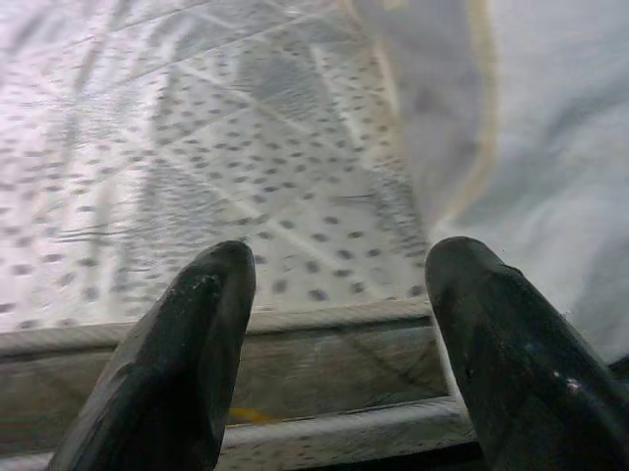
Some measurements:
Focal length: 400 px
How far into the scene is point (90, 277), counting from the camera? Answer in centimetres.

approximately 20.9 centimeters

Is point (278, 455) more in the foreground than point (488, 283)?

no

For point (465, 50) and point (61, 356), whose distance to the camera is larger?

point (465, 50)

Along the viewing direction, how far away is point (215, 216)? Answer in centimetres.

approximately 24.3 centimeters

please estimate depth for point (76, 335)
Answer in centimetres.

approximately 18.9 centimeters

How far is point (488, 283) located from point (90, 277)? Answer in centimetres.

approximately 20.2 centimeters

